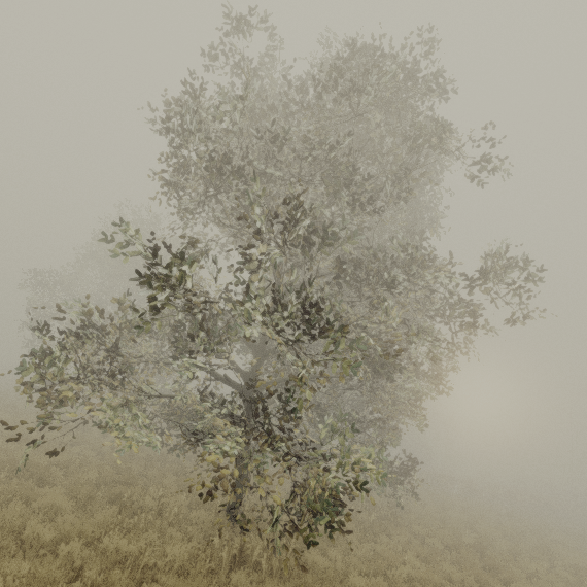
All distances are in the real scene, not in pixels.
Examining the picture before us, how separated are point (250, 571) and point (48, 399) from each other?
223 inches

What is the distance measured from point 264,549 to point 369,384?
16.8 feet

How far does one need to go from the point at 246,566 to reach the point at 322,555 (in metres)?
2.77

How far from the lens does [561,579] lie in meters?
11.8

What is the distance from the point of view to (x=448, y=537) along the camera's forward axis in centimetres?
1274

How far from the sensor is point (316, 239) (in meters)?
12.8

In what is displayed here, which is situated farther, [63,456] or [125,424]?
[63,456]

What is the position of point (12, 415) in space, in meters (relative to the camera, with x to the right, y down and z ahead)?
(-14.25, 6.14, 16.37)

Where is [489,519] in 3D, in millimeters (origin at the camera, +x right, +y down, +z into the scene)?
(12041, 13846, 20774)

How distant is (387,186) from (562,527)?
3145 cm

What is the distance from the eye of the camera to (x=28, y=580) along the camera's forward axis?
5.00m

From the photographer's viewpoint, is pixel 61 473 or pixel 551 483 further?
pixel 551 483

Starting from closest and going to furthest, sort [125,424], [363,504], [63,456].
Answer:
[125,424] < [63,456] < [363,504]

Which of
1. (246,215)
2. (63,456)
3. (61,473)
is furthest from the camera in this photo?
(63,456)

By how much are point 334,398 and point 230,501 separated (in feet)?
24.1

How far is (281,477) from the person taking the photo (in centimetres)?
612

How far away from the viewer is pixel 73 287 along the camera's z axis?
83.8ft

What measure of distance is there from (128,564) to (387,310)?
697 cm

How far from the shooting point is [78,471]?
10.2 metres

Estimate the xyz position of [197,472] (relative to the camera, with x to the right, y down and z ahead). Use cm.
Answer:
(-393, 722, 1336)

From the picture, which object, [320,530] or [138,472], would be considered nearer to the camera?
[320,530]

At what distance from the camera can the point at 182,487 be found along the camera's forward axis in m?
11.3

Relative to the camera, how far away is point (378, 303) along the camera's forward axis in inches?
362
